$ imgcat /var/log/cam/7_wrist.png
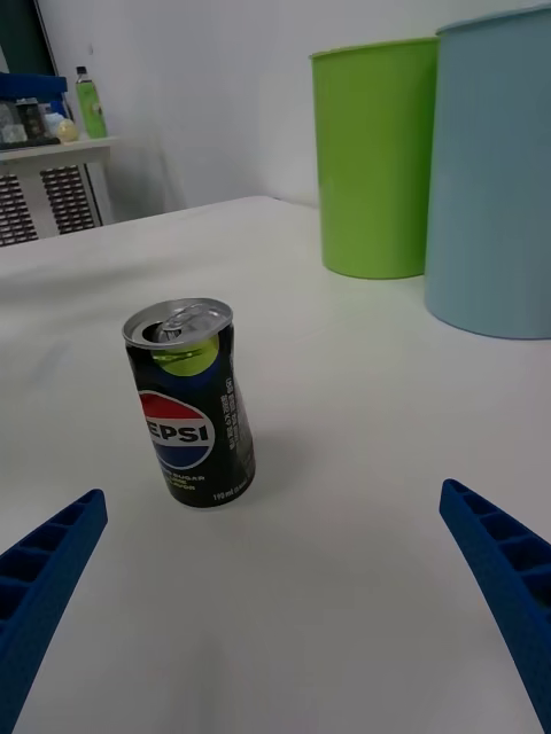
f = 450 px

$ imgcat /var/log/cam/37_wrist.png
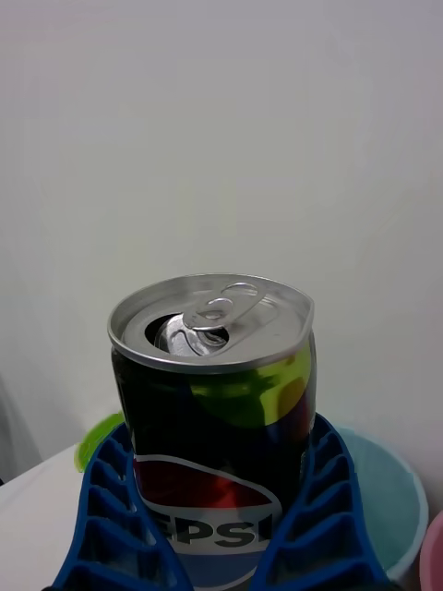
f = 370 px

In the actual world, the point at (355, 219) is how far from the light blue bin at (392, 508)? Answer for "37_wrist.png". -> Approx. 0.221 m.
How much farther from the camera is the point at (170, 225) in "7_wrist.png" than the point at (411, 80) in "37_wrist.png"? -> 0.608 m.
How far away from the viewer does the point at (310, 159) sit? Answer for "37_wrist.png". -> Approx. 0.289 m.
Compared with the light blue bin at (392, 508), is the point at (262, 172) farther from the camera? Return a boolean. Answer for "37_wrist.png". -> True
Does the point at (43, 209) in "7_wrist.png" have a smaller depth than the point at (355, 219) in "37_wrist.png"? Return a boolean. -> False
